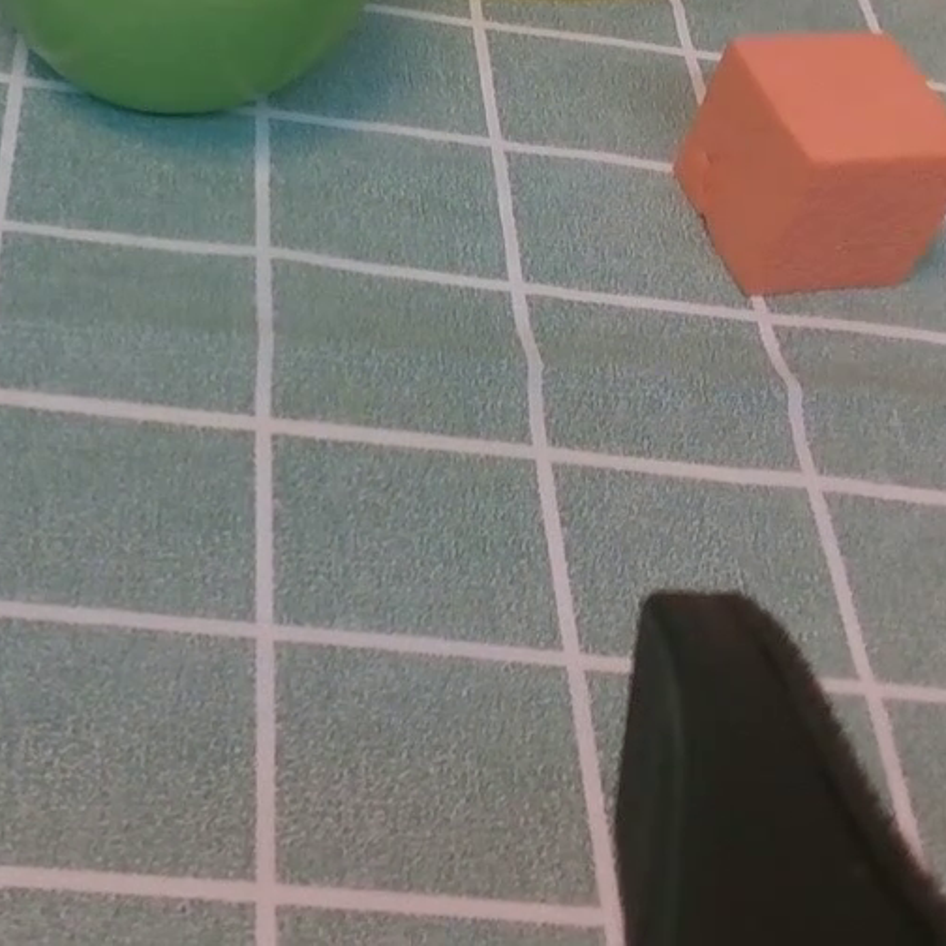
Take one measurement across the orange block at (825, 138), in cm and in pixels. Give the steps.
Real span ≈ 4.9 cm
Endpoints: (818, 34), (835, 287)
Apparent span = √((835 − 818)² + (287 − 34)²) = 254 px
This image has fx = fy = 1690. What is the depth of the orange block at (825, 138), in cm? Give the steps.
Distance = focal length × real span ÷ apparent span = 1690 × 4.9 ÷ 254 = 32.6 cm
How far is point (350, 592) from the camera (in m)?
0.263
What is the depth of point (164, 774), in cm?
23.6
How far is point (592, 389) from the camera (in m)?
0.304
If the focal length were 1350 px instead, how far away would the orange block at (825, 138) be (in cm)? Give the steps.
Distance = focal length × real span ÷ apparent span = 1350 × 4.9 ÷ 254 = 26.0 cm
